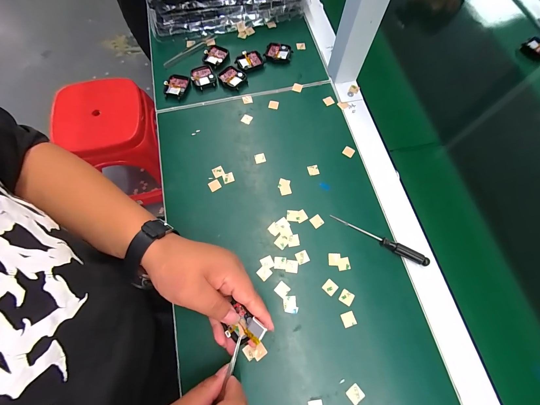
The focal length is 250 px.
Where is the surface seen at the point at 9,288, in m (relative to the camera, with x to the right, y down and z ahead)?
(-0.179, 0.059, 0.169)

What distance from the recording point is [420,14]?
1082mm

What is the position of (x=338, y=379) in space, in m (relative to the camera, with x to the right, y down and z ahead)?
(0.077, 0.199, 0.277)

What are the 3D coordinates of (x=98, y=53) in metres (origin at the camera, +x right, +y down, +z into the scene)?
(-0.993, -0.863, 1.422)

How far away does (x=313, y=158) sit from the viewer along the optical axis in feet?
1.228

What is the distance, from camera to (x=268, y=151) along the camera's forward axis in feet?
1.245

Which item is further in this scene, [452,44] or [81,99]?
[452,44]

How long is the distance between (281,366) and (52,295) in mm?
237

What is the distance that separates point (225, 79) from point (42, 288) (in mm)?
376

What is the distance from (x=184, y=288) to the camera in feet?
0.775

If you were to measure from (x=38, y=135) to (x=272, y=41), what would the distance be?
38.7cm

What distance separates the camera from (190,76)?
419 mm

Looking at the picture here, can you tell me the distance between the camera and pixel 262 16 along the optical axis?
0.457 m

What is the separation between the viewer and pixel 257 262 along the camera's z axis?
322 mm

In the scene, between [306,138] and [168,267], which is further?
[306,138]

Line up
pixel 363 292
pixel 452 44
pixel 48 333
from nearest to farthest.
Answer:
1. pixel 48 333
2. pixel 363 292
3. pixel 452 44

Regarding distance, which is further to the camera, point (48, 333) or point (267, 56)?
point (267, 56)

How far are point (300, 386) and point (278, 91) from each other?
1.380 feet

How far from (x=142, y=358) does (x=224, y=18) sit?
545mm

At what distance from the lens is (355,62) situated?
39.1cm

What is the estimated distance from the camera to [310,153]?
378 millimetres

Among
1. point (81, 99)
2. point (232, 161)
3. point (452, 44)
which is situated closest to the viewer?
point (232, 161)

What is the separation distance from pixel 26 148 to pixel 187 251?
225 millimetres
